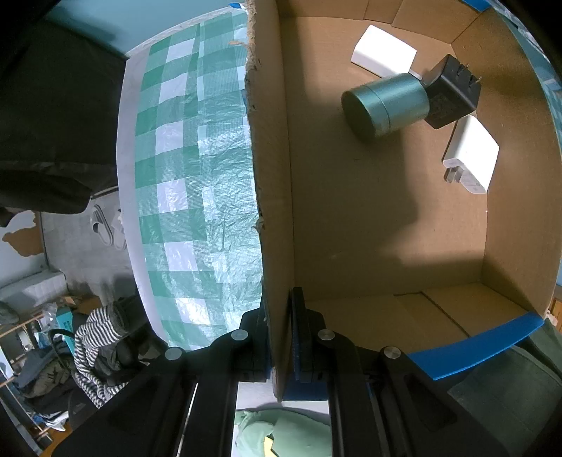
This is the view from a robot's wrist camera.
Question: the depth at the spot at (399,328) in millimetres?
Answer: ~121 millimetres.

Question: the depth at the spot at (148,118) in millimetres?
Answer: ~179 millimetres.

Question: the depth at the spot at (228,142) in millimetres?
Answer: ~178 millimetres.

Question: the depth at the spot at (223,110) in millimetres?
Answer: ~172 millimetres.

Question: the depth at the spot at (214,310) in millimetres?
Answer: ~205 millimetres.

